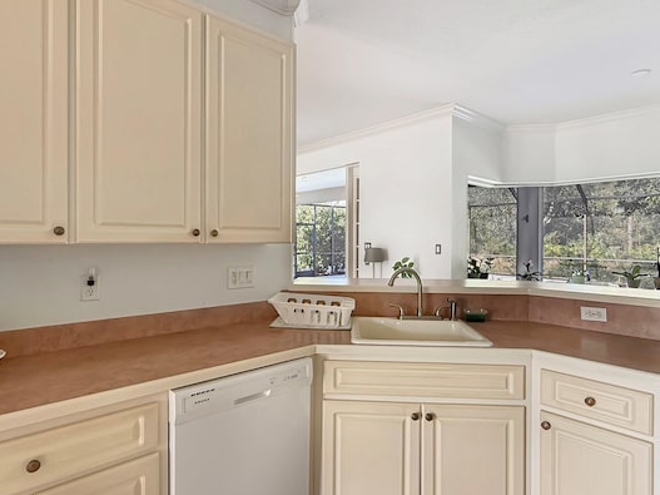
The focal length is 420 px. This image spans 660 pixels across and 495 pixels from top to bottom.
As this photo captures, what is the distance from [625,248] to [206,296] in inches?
181

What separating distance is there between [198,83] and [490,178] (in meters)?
3.95

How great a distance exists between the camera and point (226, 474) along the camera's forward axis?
146cm

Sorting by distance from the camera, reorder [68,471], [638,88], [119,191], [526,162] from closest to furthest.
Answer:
[68,471] < [119,191] < [638,88] < [526,162]

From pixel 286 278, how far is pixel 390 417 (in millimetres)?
972

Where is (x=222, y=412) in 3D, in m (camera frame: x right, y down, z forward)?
(-0.37, 0.56, 1.43)

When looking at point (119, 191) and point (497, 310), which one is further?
point (497, 310)

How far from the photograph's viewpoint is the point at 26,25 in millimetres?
1299

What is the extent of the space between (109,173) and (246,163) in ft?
1.94

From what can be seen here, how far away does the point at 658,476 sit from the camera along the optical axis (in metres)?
1.45

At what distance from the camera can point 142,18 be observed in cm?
155

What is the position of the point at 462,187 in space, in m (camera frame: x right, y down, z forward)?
(1.40, -0.64, 4.48)

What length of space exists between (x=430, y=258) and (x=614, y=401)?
3075 millimetres

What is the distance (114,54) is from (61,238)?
68 centimetres

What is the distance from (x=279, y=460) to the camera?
1638 mm

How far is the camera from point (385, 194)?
504 centimetres

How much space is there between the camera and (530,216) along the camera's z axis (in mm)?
5198

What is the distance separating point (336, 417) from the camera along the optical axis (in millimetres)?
1777

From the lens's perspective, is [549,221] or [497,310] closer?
[497,310]

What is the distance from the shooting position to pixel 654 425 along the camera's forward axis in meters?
1.45

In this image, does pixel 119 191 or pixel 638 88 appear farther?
pixel 638 88

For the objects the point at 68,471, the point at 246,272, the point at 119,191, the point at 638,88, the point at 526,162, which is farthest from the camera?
the point at 526,162

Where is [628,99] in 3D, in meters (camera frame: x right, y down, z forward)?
(2.84, -1.41, 4.07)
